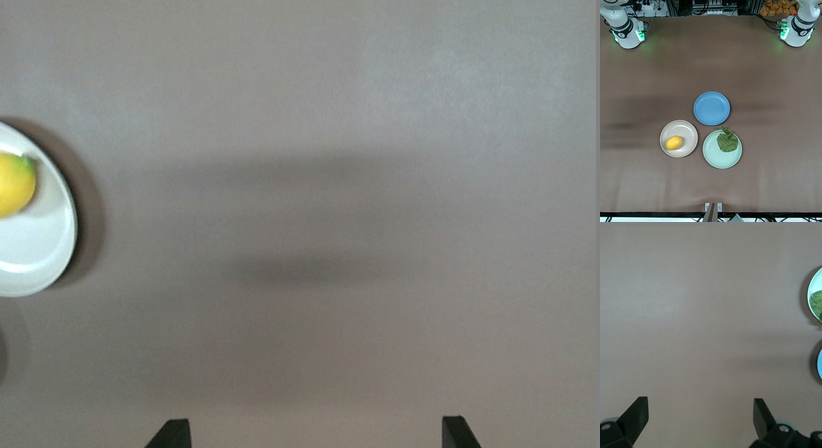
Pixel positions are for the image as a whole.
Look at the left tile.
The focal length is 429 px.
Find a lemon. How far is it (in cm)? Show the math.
Location: (9, 183)
Edges: (14, 153), (14, 212)
Size in the image = 212 − 153 = 59 px
Actual size ≈ 6.0 cm
Depth = focal length × actual size / size in the image = 429 × 6.0 / 59 = 43.6 cm
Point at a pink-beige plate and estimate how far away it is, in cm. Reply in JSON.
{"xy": [40, 247], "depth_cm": 49.2}
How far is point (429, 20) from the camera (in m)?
0.385
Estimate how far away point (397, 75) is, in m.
0.402
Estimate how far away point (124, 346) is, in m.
0.529
